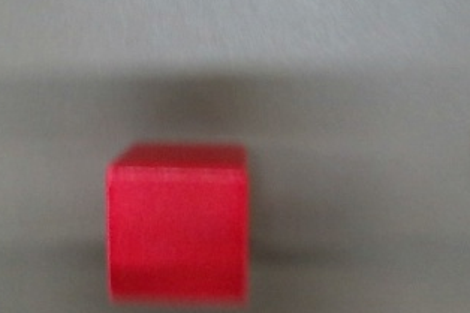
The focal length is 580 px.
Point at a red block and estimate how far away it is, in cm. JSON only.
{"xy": [175, 195], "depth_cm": 18.6}
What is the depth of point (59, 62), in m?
0.24
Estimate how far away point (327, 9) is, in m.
0.24
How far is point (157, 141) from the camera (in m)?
0.25
